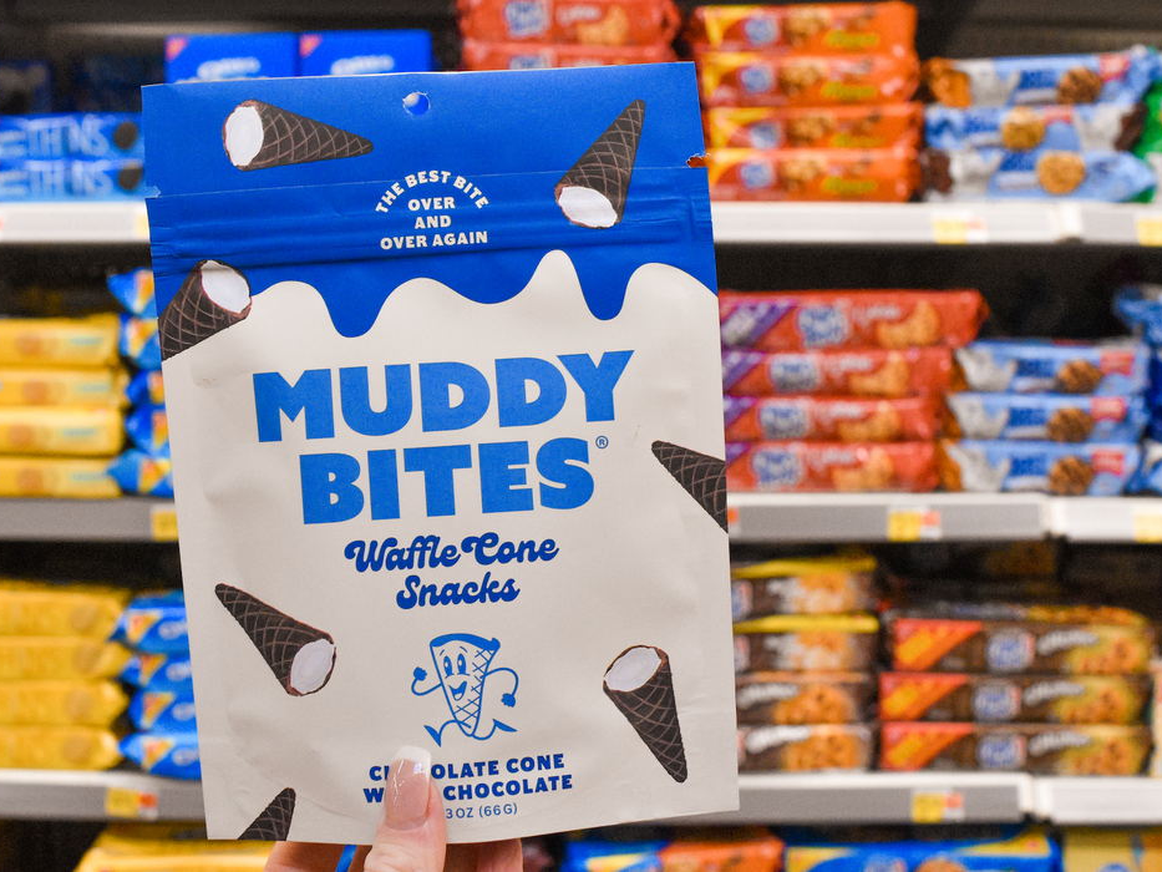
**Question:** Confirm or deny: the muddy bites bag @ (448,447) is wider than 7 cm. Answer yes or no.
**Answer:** Yes

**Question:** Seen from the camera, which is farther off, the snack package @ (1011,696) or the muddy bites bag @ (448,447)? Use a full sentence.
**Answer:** From the camera's viewpoint, the farther of the snack package @ (1011,696) and the muddy bites bag @ (448,447) is the snack package.

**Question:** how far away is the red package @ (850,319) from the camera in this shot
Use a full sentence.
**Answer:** From where the picture was taken, the red package @ (850,319) is about 62.8 cm away.

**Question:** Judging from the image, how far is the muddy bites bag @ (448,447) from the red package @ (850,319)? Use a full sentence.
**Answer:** As the crow flies, the muddy bites bag @ (448,447) to the red package @ (850,319) is 38.6 cm.

